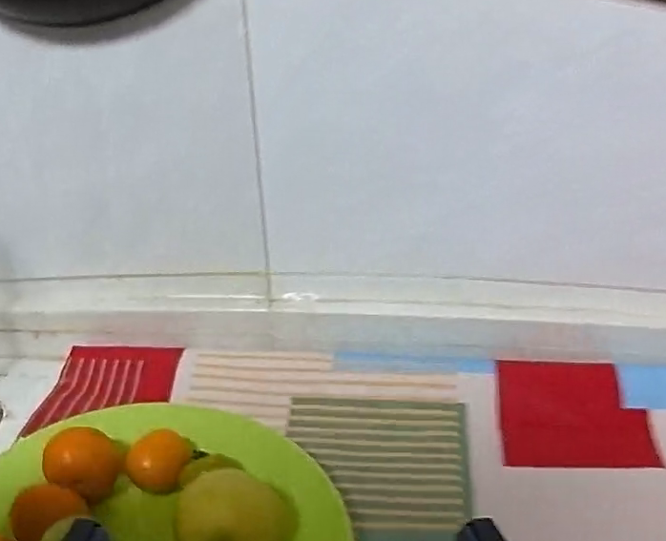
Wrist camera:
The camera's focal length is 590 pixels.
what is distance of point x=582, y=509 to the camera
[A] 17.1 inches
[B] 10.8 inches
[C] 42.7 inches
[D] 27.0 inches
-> B
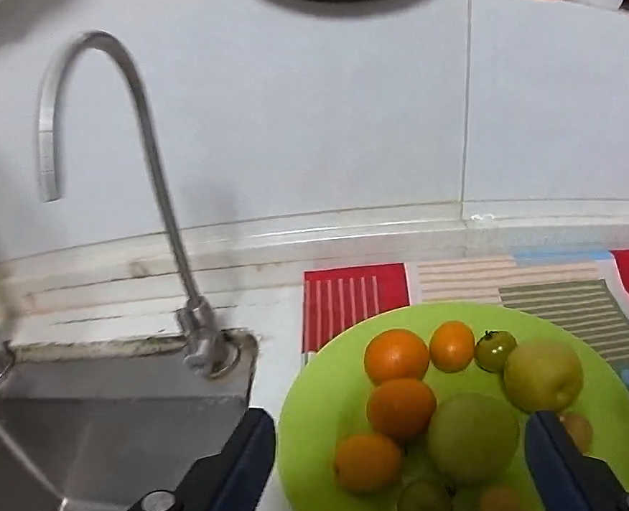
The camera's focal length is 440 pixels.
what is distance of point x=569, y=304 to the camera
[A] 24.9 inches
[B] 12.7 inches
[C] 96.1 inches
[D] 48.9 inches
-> B
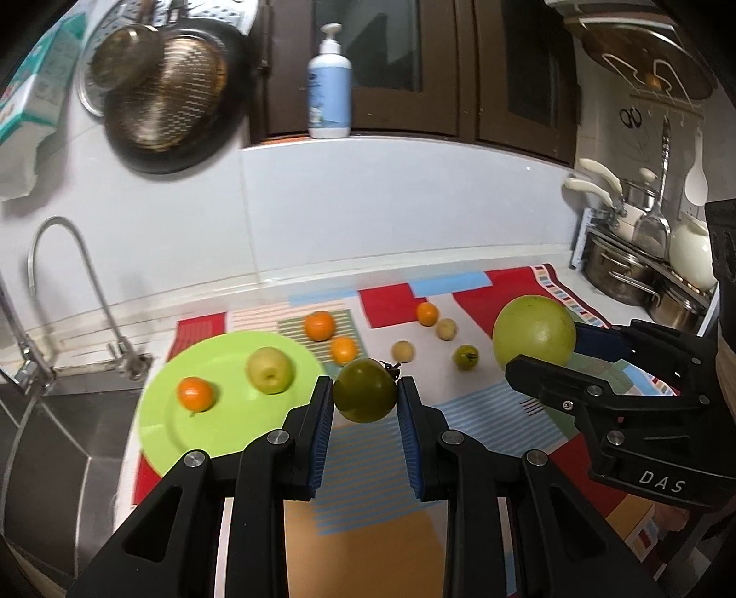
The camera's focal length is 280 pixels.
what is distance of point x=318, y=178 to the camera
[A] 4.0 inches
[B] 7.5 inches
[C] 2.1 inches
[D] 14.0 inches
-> D
